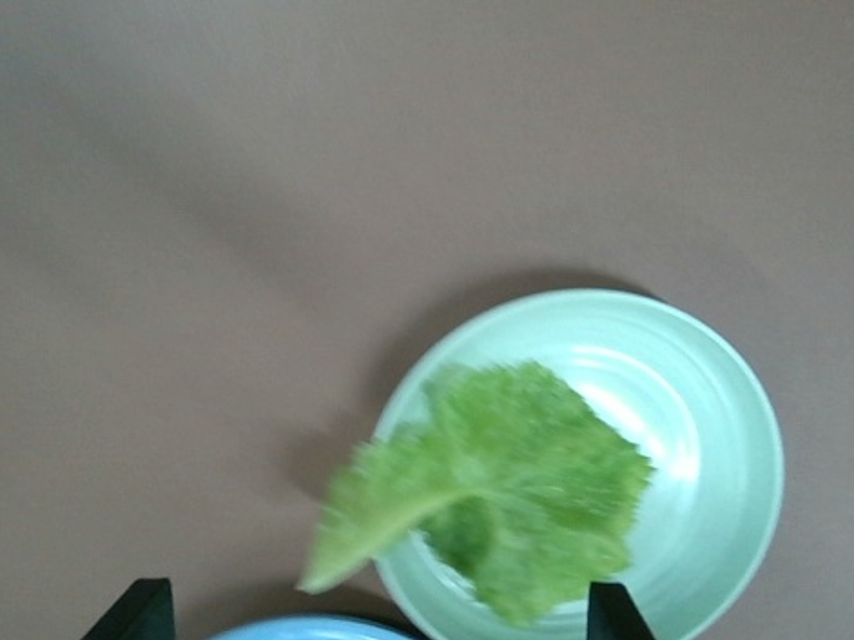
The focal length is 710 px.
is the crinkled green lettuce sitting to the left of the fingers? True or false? false
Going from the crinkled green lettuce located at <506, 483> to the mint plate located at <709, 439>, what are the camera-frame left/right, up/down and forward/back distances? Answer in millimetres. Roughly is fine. 102 mm right, 19 mm up, 12 mm forward
